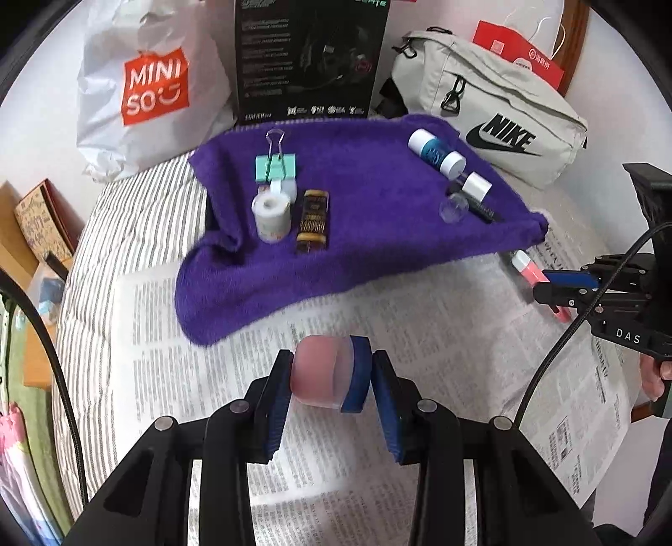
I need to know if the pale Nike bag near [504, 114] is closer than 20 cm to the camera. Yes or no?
No
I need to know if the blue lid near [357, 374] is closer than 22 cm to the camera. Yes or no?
Yes
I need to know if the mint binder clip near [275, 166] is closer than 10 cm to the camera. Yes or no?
No
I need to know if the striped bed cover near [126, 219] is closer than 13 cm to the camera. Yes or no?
No
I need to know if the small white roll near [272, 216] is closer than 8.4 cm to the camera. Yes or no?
No
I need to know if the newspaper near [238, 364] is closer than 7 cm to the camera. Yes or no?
No
